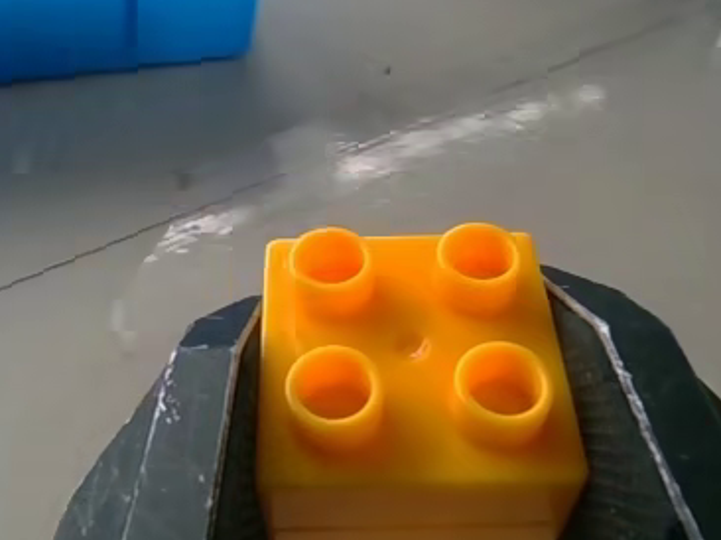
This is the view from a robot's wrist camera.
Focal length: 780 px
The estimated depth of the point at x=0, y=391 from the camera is 174 mm.
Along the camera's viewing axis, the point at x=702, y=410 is 67 mm out.
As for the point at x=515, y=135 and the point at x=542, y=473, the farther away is the point at x=515, y=135.
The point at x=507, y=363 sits 77 mm from the camera.
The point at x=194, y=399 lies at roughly 71 mm from the camera.
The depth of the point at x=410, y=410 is 78 mm.
